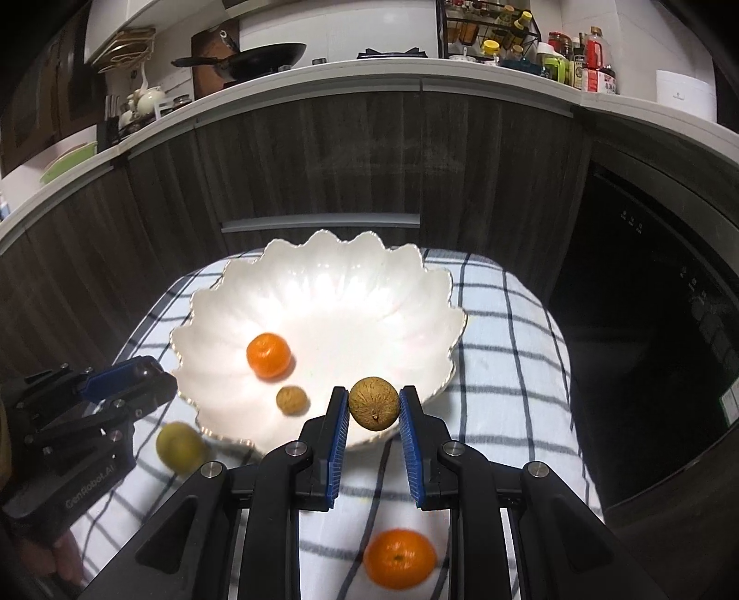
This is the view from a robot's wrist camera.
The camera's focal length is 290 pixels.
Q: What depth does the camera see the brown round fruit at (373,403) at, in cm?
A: 10.7
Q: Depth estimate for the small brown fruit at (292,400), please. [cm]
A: 22.7
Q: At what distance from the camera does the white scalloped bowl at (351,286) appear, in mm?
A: 354
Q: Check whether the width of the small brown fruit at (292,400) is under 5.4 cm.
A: Yep.
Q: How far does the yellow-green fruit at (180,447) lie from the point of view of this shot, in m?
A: 0.176
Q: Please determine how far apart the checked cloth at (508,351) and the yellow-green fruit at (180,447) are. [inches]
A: 12.9
